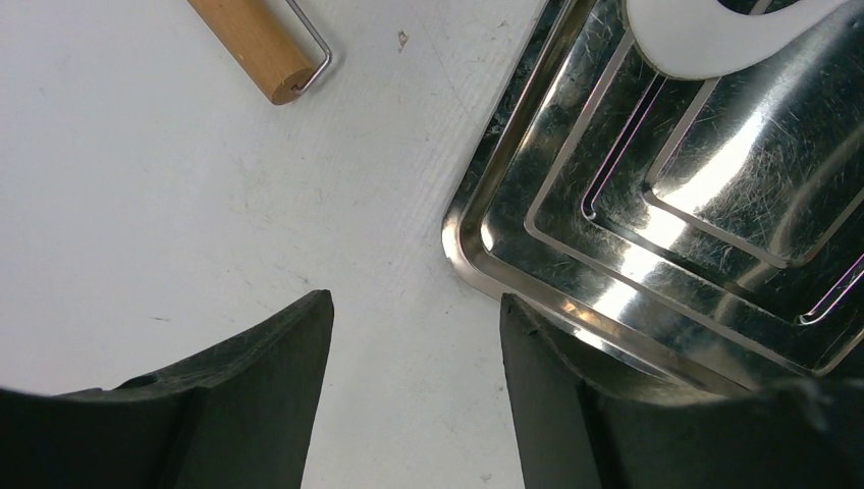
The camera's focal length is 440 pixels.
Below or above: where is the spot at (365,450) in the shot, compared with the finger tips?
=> Below.
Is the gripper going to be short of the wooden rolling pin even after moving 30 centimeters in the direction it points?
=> No.
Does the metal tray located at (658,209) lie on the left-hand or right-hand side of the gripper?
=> right
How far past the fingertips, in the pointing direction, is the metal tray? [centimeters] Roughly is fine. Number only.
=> 8
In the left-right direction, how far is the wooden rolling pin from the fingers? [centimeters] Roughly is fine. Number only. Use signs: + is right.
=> -9
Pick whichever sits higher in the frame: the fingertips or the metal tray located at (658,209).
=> The metal tray located at (658,209).
